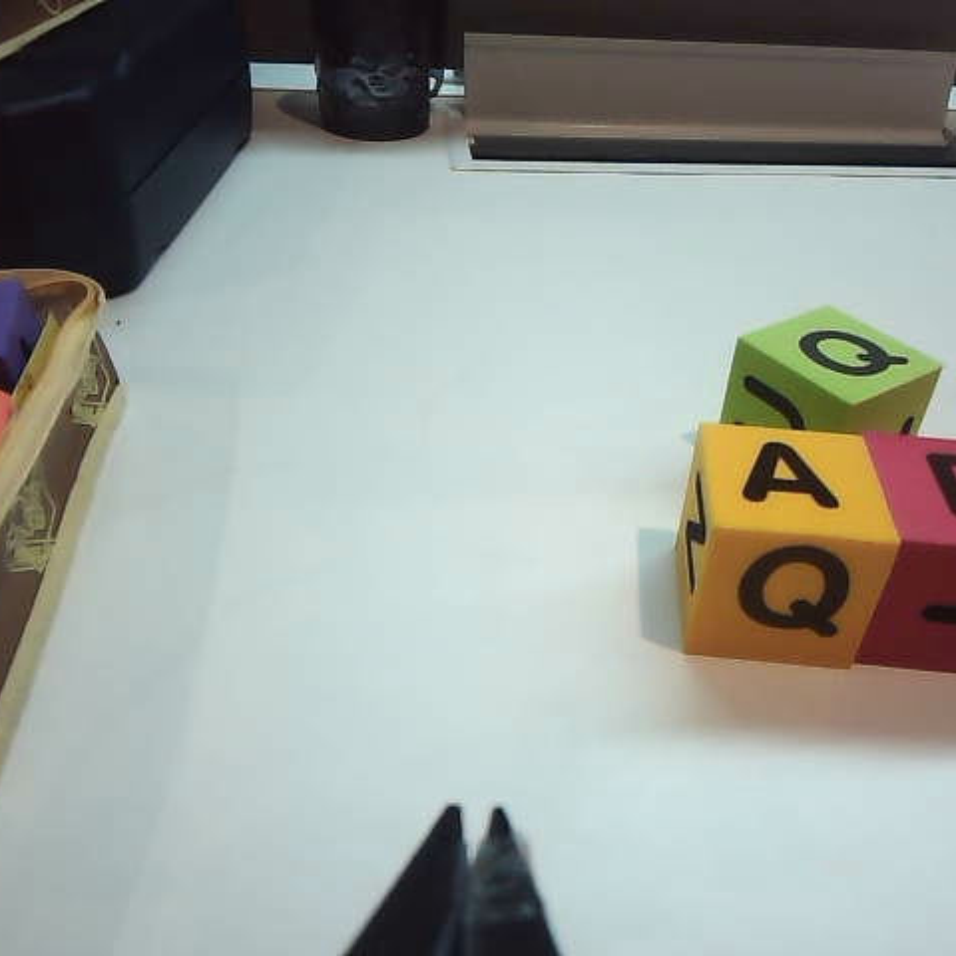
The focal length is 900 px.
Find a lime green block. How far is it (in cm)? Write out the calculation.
Pixel: (819, 369)
Edges: (733, 361), (936, 378)
Span in the image = sqrt((936 - 733)^2 + (378 - 361)^2) = 204 px
True span ≈ 6.9 cm
Depth = focal length * true span / span in the image = 900 * 6.9 / 204 = 30.4 cm
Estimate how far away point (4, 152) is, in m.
0.35
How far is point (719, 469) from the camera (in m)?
0.26
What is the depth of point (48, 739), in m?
0.23
